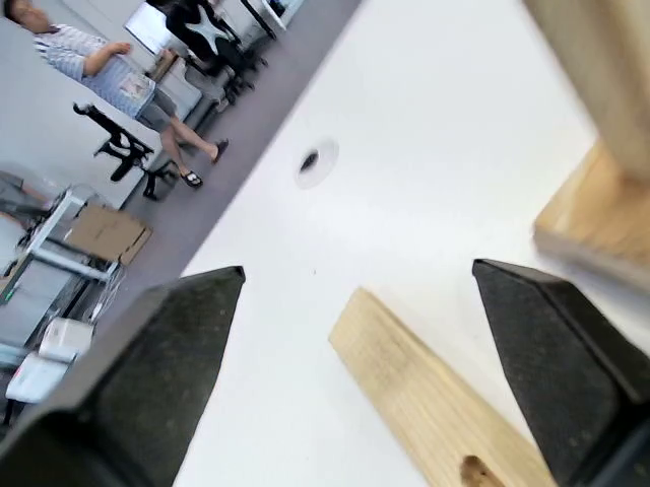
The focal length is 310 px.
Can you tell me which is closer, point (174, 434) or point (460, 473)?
point (174, 434)

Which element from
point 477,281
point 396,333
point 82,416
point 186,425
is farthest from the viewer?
point 396,333

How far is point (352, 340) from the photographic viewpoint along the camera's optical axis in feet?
0.64

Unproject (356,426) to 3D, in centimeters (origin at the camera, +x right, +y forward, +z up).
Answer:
(1.1, 17.0, -9.2)

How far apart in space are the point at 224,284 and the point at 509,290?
0.08 meters

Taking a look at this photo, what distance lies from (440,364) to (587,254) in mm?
81

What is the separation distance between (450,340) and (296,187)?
24.4 centimetres

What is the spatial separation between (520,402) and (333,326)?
0.476 feet

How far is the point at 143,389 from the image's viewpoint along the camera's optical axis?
56 mm

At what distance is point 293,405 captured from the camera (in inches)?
8.22

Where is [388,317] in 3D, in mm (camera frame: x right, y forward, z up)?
(31, 186, -34)

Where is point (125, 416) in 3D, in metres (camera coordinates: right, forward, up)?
(-0.036, 0.053, -0.027)

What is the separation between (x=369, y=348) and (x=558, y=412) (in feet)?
0.41

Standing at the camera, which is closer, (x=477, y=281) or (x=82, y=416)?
(x=82, y=416)

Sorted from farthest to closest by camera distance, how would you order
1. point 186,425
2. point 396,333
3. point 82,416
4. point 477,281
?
point 396,333 → point 477,281 → point 186,425 → point 82,416

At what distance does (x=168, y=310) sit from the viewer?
62mm

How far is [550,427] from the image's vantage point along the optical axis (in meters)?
0.07

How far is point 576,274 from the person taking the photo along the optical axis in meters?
0.14

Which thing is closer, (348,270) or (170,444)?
(170,444)

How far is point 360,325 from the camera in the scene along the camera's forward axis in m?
0.20

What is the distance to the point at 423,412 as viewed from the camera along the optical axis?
14.7 centimetres

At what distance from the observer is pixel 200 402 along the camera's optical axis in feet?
0.24

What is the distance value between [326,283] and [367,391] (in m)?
0.09
